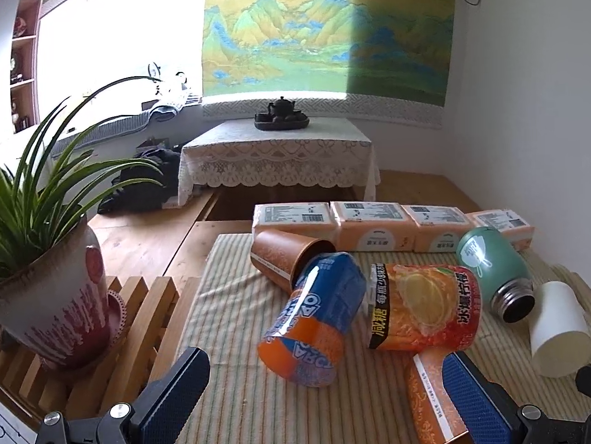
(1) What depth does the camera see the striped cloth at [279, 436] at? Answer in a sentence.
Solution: Seen from the camera, the striped cloth at [279, 436] lies at a depth of 19.4 centimetres.
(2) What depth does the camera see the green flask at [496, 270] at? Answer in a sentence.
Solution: Seen from the camera, the green flask at [496, 270] lies at a depth of 28.8 centimetres.
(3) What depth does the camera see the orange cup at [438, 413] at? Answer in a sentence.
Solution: Seen from the camera, the orange cup at [438, 413] lies at a depth of 16.2 centimetres.
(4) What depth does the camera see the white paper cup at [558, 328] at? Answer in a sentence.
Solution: Seen from the camera, the white paper cup at [558, 328] lies at a depth of 21.0 centimetres.
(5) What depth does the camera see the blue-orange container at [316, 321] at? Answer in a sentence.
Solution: Seen from the camera, the blue-orange container at [316, 321] lies at a depth of 21.6 centimetres.
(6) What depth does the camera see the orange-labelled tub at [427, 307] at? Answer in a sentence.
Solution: Seen from the camera, the orange-labelled tub at [427, 307] lies at a depth of 22.3 centimetres.
